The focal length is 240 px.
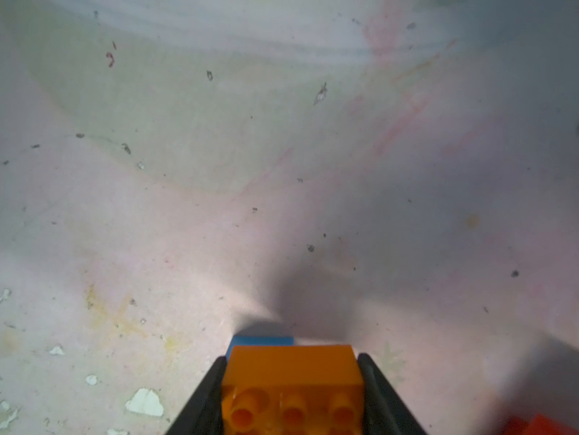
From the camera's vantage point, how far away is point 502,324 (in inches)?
4.64

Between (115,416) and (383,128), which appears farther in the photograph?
(115,416)

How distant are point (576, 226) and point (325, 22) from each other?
0.447 feet

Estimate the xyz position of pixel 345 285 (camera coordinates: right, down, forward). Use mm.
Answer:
(27, 31, 117)

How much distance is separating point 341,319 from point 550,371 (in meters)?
0.108

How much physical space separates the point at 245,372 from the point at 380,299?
74mm

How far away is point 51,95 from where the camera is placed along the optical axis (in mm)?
108

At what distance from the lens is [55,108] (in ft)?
0.357

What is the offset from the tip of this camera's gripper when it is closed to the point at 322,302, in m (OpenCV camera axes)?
(0.017, -0.015, 0.025)

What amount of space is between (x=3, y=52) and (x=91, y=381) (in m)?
0.153

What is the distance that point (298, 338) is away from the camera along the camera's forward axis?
0.122 metres

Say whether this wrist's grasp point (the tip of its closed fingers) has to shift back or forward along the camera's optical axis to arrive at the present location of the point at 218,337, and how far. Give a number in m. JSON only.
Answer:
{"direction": "forward", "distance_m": 0.030}

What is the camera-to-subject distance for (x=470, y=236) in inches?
4.40

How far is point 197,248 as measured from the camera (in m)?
0.117

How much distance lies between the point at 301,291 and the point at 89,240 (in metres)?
0.107

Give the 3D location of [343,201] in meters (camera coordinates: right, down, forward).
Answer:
(0.025, -0.007, 0.111)

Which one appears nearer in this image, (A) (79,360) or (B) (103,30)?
(B) (103,30)

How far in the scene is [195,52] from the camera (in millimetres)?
103

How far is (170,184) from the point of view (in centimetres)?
11.2

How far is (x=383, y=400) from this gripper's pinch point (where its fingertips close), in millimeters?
40

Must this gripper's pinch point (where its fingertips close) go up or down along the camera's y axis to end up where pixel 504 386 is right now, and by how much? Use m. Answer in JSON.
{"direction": "down", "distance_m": 0.027}

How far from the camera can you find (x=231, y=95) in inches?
4.16

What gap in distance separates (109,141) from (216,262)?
0.070m

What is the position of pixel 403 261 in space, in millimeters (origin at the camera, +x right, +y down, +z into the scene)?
(53, 19, 115)
